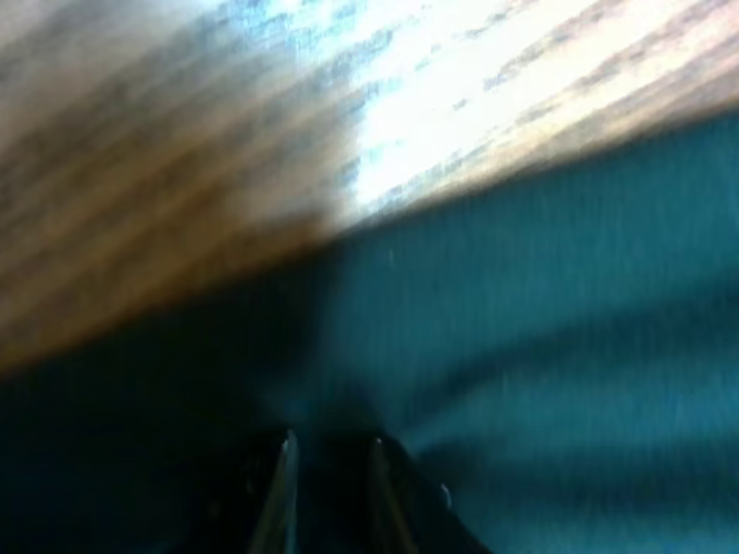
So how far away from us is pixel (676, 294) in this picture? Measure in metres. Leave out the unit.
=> 0.108
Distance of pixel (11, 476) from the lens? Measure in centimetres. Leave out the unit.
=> 8.4
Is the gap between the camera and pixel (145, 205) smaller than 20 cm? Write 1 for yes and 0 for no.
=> 1
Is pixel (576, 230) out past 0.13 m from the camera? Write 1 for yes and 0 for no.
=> 0
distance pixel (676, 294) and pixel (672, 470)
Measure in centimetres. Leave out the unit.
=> 4.2
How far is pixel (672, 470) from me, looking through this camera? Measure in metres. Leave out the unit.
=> 0.118
